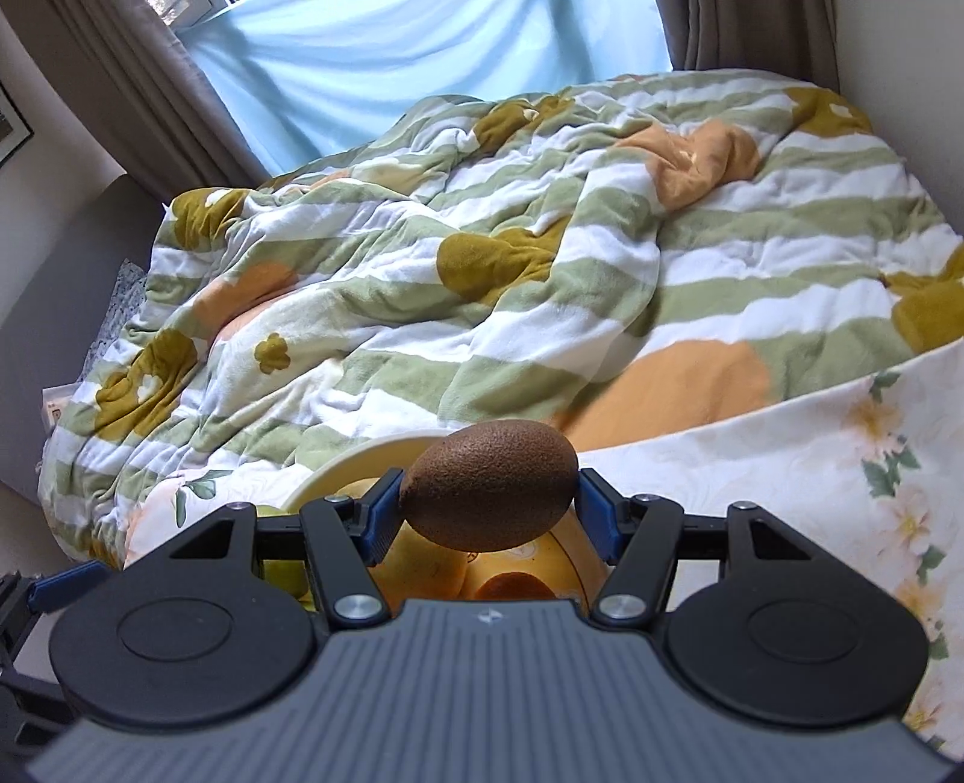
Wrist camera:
Question: Grasp planning: width of the brown kiwi located at 490,488? A rough figure will do. Spell it out.
Answer: forty-nine millimetres

Question: how far away is the brown kiwi located at 490,488 from the camera in this shot
A rough figure will do. Spell it out.
Answer: one hundred twelve millimetres

Question: What is the depth value of the cream oval fruit bowl located at 373,458? A rough figure will do. Spell it out.
Answer: two hundred thirteen millimetres

